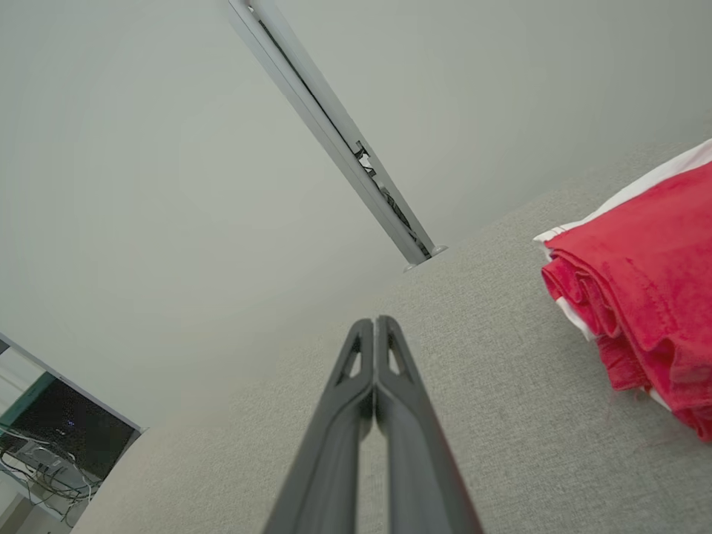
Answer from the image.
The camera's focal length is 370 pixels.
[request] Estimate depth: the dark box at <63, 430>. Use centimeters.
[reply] 131.4
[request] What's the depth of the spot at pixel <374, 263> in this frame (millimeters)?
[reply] 778
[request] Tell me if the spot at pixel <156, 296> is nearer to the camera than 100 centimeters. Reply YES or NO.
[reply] YES.
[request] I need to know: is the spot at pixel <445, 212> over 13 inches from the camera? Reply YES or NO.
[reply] YES.
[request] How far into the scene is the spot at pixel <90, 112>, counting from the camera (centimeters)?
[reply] 68.0
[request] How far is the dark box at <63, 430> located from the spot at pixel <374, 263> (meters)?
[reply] 1.383
